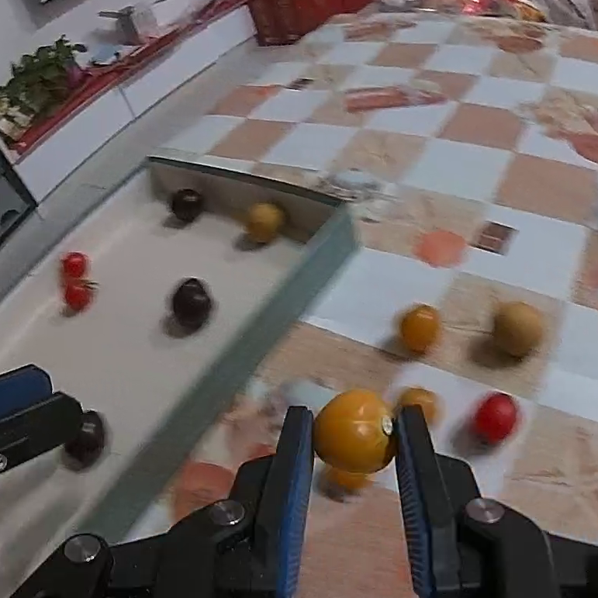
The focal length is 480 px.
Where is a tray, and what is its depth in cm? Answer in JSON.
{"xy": [239, 351], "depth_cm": 22.2}
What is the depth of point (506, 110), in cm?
36.2
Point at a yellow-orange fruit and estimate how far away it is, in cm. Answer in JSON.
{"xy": [354, 429], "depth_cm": 11.0}
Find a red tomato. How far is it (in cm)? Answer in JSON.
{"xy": [495, 416], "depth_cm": 18.5}
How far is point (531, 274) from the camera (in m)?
0.251
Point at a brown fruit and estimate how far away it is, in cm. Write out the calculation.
Location: (516, 328)
Edge pixels: (513, 358), (522, 301)
Size in pixels = √((522 - 513)² + (358 - 301)²) = 58 px
Actual size ≈ 2.7 cm
Distance = focal length · actual size / size in pixels = 480 · 2.7 / 58 = 22.3 cm
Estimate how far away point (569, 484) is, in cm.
17.5
